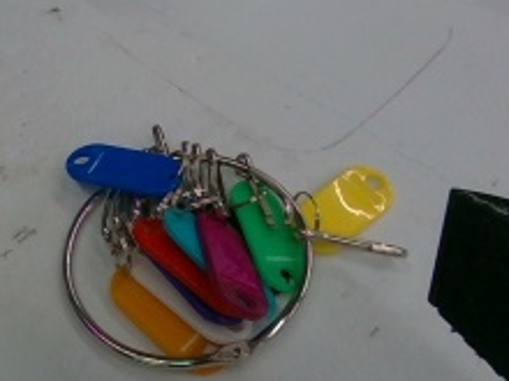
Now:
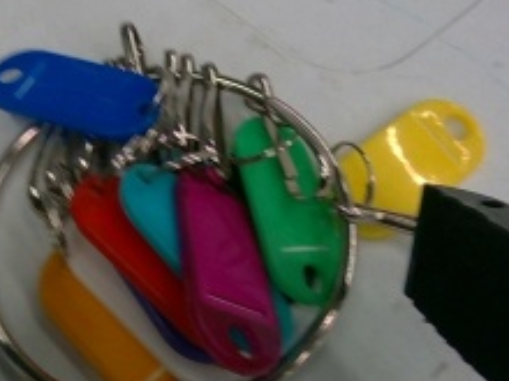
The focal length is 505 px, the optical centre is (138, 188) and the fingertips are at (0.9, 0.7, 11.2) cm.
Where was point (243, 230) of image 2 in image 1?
[241, 246]
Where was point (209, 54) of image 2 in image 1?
[210, 143]
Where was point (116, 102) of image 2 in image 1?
[154, 173]
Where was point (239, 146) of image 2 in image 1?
[234, 198]
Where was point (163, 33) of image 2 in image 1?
[178, 131]
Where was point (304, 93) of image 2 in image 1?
[274, 165]
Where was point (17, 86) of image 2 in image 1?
[88, 166]
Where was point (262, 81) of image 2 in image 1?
[246, 158]
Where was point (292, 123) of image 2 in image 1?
[266, 182]
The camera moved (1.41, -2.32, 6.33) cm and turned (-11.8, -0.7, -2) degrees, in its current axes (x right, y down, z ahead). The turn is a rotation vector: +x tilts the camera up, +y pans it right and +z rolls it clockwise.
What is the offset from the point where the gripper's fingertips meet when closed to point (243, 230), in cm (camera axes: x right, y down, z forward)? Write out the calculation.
In image 1: (241, 246)
Lens distortion: small
Without the rotation = (241, 246) rotated by (11.8, 0.7, 2) degrees = (247, 145)
Shift in y = 145 − 230 = -85 px
Pixels from centre = 145 − 188 = -43 px
Depth = (focal length × move down − pixels from centre × move ahead) / shift = (505 × (-2.32) − (-43) × 6.33) / (-85) = (-1171.6 − (-272.19)) / (-85) = -899.41 / (-85) = 10.6 cm
Right of the camera = (x − centre x) × depth / focal length = (243 − 138) × 10.6 / 505 = 2.2 cm
Down from the camera = (y − centre y) × depth / focal length = (230 − 188) × 10.6 / 505 = 0.9 cm
Offset = (right, down, depth) − fingertips = (2.2, 0.9, 10.6) − (0.9, 0.7, 11.2) = (1.3, 0.2, -0.6) cm
Between the fingers? yes
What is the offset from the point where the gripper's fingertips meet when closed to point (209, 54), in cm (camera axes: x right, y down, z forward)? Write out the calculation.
In image 1: (210, 143)
Lens distortion: small, but the point shifts too little to triangulate reliably
Depth by eye ≈ 14.3 cm
Right of the camera = (x − centre x) × depth / focal length = (209 − 138) × 14.3 / 505 = 2.0 cm
Down from the camera = (y − centre y) × depth / focal length = (54 − 188) × 14.3 / 505 = -3.8 cm
Offset = (right, down, depth) − fingertips = (2.0, -3.8, 14.3) − (0.9, 0.7, 11.2) = (1.1, -4.5, 3.1) cm
Between the fingers? no
